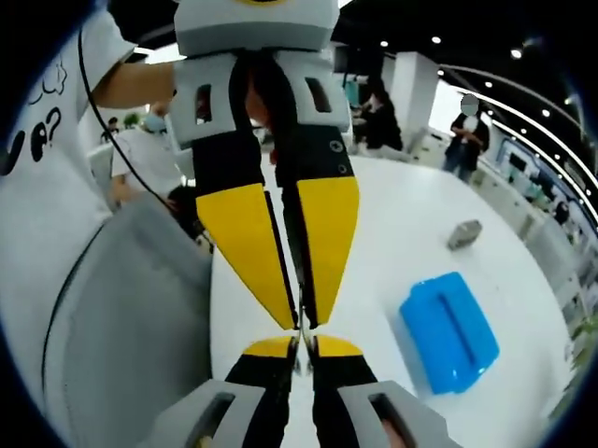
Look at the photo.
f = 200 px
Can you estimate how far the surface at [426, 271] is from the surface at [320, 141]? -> approx. 357 millimetres
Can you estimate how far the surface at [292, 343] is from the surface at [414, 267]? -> approx. 317 millimetres
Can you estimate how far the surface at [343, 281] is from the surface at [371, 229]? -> approx. 155 millimetres
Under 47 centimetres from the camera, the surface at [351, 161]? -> nope
